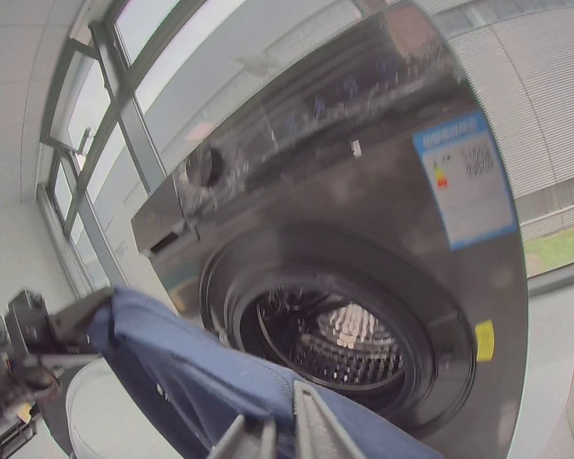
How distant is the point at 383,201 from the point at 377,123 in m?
0.071

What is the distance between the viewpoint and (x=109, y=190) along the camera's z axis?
191.7cm

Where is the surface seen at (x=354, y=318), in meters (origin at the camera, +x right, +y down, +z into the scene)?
(0.187, 0.240, 0.604)

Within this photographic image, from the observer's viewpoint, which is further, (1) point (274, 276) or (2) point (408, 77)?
(1) point (274, 276)

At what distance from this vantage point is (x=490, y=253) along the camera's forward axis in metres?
0.179

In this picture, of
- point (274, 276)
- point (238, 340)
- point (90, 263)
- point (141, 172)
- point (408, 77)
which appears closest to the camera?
point (408, 77)

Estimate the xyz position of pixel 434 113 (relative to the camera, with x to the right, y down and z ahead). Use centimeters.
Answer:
(12.5, -10.1, 17.4)

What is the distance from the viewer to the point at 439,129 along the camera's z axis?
0.176 meters

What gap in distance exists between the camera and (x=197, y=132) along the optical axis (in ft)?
4.191

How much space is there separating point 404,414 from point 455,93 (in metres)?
0.418

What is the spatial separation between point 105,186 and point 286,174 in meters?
2.466

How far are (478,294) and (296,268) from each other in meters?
0.208

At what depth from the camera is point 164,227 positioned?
0.375 metres

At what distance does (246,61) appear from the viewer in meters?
1.036

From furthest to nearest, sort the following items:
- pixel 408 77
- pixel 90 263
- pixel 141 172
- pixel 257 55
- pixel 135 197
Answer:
pixel 90 263 > pixel 135 197 > pixel 141 172 > pixel 257 55 > pixel 408 77

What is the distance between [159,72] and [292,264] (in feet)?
5.573

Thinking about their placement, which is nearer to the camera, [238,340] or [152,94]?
[238,340]

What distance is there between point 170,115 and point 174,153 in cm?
25.2

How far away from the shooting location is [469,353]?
0.683 feet

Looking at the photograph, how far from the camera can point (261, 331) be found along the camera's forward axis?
1.504ft

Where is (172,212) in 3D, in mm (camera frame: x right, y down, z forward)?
(-183, -30, 356)

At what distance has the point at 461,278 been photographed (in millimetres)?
198

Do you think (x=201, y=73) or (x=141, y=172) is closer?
(x=201, y=73)
